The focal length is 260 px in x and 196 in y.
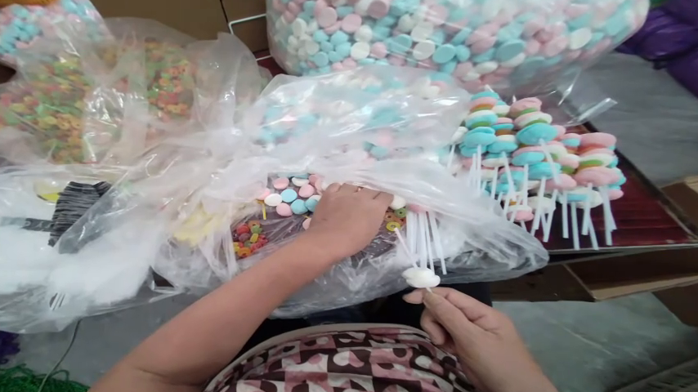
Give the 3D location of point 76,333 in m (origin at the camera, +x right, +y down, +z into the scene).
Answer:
(-0.966, 0.657, 0.651)

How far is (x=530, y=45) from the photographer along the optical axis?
39.9 centimetres

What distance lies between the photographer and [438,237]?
352mm

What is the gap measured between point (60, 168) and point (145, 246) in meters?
0.171

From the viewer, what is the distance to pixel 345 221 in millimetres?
277

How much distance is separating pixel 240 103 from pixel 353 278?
367 mm

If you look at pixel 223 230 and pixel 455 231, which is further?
pixel 455 231

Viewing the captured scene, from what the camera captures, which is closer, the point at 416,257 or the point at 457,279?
the point at 416,257

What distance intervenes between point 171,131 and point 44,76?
229mm

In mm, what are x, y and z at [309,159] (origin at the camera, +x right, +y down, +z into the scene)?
(-48, -57, 306)

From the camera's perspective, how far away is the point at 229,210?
32.1 cm

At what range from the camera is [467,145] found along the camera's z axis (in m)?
0.360

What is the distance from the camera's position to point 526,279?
0.725 m

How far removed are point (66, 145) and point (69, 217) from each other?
0.837ft

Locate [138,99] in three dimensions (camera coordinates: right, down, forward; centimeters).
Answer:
(-33.3, -20.9, 35.4)

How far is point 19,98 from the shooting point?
0.316 metres

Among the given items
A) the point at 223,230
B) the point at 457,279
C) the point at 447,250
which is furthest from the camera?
the point at 457,279

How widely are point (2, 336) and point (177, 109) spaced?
4.350ft

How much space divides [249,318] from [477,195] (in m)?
0.300

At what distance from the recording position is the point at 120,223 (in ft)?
0.782

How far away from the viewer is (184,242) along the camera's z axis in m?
0.308

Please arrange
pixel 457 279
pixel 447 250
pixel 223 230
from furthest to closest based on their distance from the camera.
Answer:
pixel 457 279, pixel 447 250, pixel 223 230
